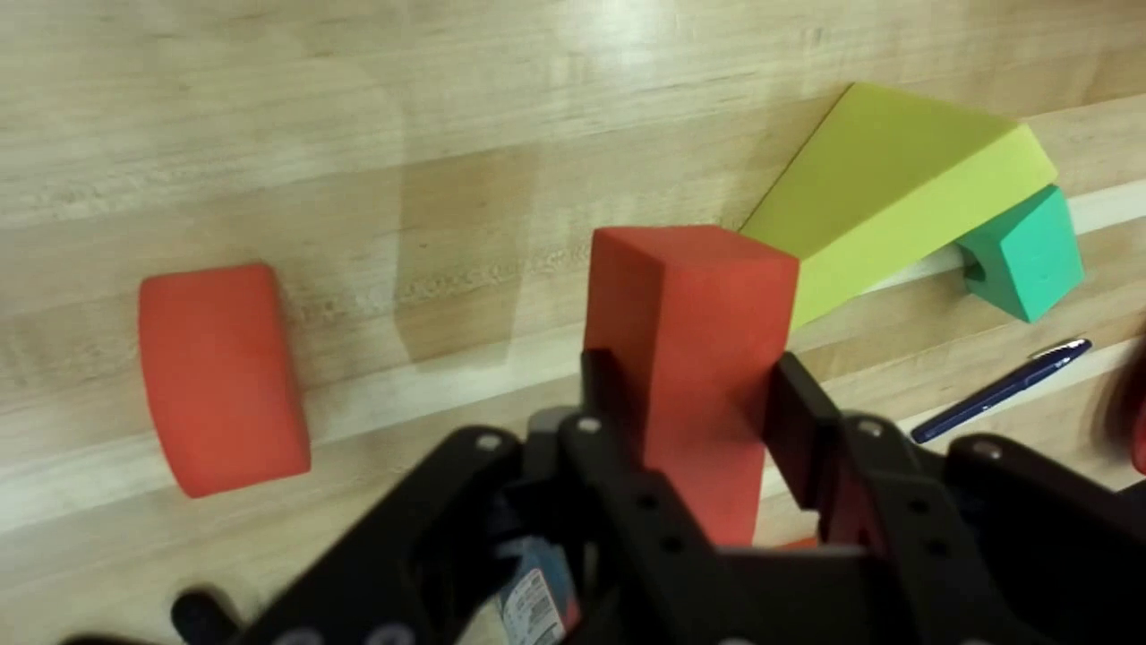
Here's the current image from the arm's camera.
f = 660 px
- Estimate the distance from the camera to the green block @ (1026, 256). Answer in centimetres.
- ~30.8 cm
- Please estimate the real-world length of the red half-round block @ (225, 380), taking its longest visible dimension. Answer in centimetres.
- ~7.2 cm
